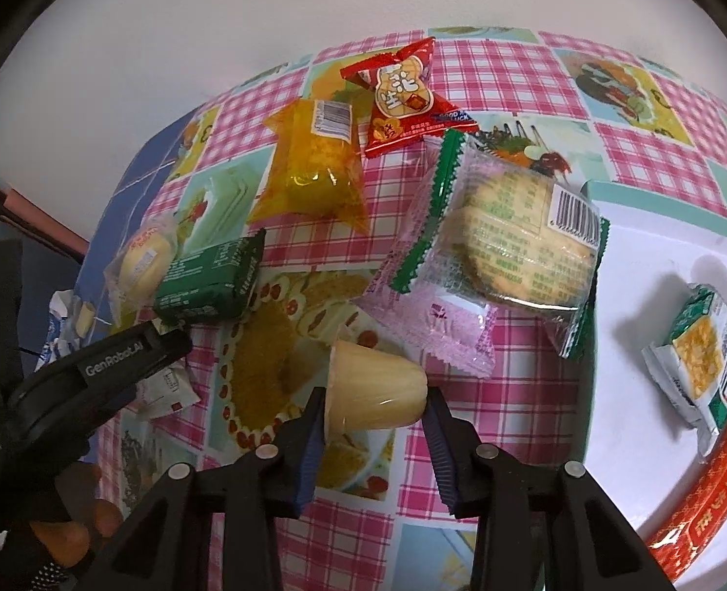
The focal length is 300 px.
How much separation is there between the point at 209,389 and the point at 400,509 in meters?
0.13

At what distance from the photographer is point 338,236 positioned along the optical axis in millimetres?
171

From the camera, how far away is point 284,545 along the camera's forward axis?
11.6cm

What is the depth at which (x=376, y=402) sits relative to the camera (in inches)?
3.85

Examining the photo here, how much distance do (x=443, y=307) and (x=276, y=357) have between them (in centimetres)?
9.5

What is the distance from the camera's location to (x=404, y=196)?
166 millimetres

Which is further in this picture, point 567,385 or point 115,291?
point 115,291

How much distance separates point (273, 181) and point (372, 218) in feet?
0.20

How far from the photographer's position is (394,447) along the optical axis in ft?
0.40

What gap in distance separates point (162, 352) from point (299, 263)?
92mm

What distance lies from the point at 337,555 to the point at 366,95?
12.36 inches

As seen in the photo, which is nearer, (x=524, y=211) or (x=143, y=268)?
(x=524, y=211)

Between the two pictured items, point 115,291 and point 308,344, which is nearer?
point 308,344

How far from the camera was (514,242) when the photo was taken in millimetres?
85

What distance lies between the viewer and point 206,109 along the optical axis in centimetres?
32.0

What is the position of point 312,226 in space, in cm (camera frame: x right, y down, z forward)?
(-3.1, -4.3, 18.0)

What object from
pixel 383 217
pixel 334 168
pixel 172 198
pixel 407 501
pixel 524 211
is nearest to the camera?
pixel 524 211

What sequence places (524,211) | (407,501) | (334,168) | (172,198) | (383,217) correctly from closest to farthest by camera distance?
(524,211), (407,501), (334,168), (383,217), (172,198)

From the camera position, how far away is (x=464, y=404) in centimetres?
11.8

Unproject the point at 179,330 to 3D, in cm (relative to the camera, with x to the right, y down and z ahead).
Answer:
(-12.1, 2.1, 17.0)

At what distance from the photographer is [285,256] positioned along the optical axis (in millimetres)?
179

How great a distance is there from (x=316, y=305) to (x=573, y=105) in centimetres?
23.5

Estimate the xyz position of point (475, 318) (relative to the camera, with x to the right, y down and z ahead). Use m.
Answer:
(0.041, 0.008, 0.106)
